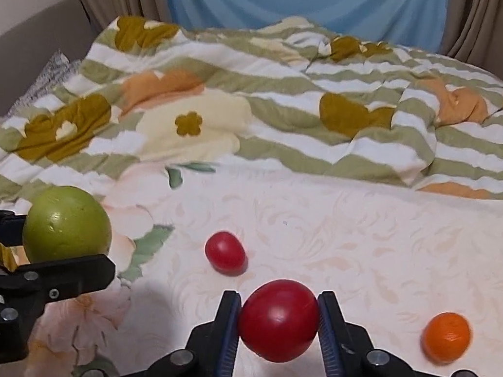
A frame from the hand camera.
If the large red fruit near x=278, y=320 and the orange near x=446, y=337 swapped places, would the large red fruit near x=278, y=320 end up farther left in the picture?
no

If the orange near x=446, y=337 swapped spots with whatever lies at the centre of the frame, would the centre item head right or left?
right

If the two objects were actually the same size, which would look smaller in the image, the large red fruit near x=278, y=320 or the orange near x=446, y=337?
the orange

